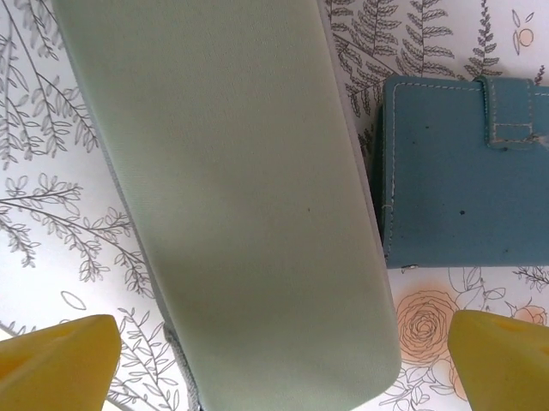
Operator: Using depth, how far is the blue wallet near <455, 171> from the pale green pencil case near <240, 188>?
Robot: My estimate is 3.5 in.
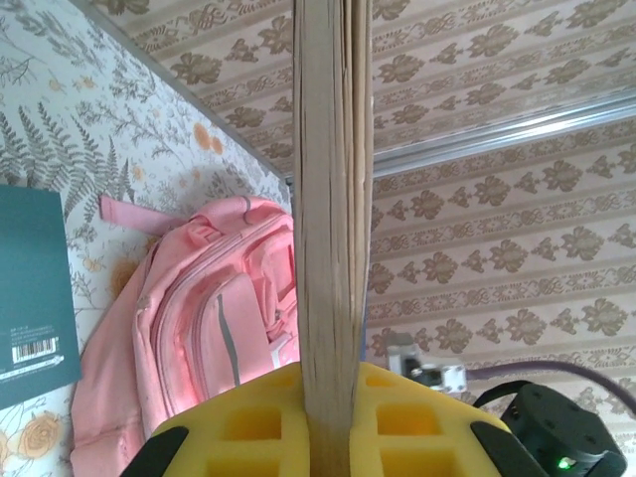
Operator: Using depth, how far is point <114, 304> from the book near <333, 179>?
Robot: My estimate is 13.6 in.
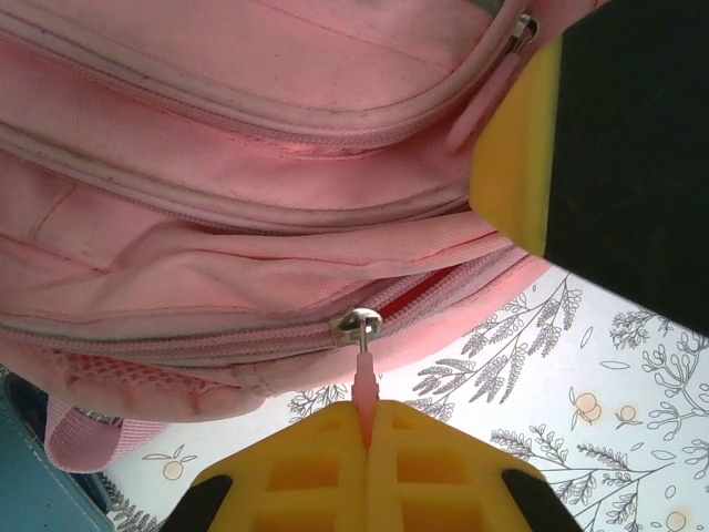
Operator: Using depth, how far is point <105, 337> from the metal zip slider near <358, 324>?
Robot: My estimate is 3.1 in.
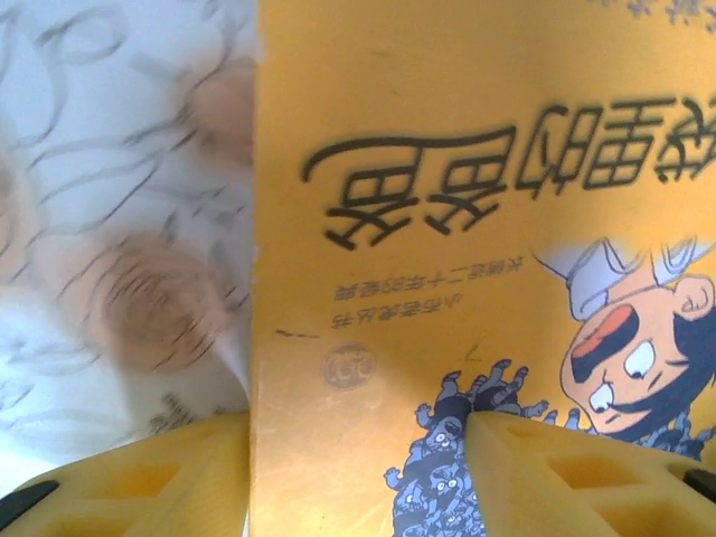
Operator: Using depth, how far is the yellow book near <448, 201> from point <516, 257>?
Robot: My estimate is 0.7 in.
